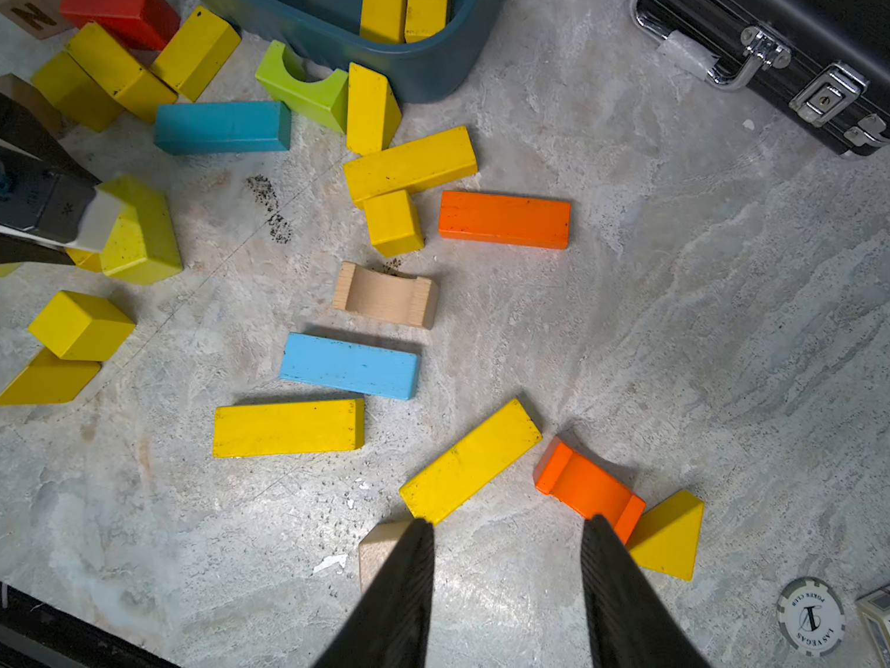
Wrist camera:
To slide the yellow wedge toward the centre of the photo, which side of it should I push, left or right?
Right.

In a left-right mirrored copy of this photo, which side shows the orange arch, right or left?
Left.

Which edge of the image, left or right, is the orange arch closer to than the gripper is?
Right.

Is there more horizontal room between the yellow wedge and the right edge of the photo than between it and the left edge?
No.

